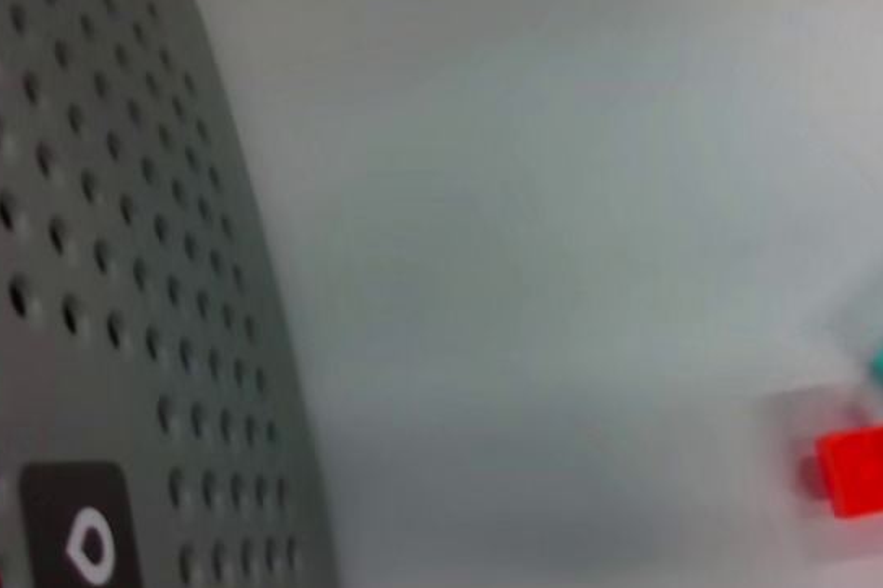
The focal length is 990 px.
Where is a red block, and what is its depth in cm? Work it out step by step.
Position in the image: (869, 466)
Edges: (865, 429), (880, 512)
Span in the image = √((880 - 865)² + (512 - 429)²) = 84 px
Actual span ≈ 1.5 cm
Depth = focal length × actual span / span in the image = 990 × 1.5 / 84 = 17.7 cm
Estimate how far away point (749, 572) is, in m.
0.193
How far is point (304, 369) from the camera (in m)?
0.211
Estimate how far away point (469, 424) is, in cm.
20.6
